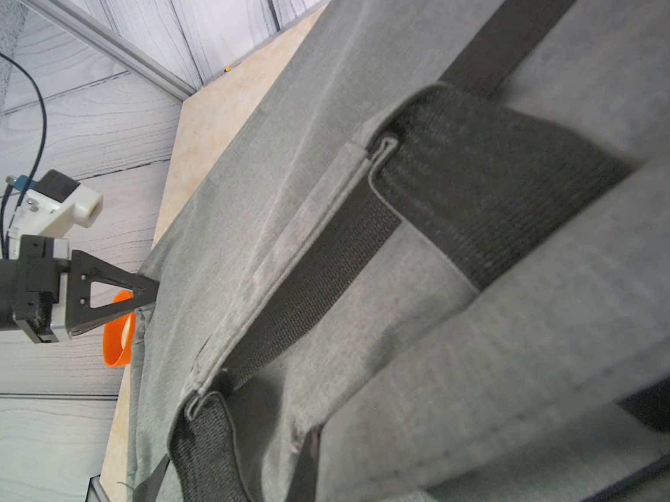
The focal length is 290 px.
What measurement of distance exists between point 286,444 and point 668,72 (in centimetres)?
13.5

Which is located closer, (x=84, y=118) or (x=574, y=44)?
(x=574, y=44)

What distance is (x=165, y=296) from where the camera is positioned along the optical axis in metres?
0.28

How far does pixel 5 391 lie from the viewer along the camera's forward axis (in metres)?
0.45

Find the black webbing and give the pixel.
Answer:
(321,282)

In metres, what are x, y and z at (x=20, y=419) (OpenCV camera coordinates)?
(-0.517, 0.258, 0.454)

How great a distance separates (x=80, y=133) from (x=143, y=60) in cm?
16.6

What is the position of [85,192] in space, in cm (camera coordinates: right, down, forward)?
(-24.1, -5.3, 27.8)

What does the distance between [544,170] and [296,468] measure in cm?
8.8

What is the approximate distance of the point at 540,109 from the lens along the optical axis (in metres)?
0.08

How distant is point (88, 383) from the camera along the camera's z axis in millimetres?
503

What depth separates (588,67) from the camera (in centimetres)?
7.4

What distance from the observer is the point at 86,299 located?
0.839 feet

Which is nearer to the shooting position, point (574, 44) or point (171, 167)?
point (574, 44)

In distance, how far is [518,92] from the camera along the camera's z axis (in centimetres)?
8.6

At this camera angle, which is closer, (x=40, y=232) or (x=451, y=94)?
(x=451, y=94)

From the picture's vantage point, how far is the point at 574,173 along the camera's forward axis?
2.47 inches

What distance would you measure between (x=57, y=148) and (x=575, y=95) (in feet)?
2.32
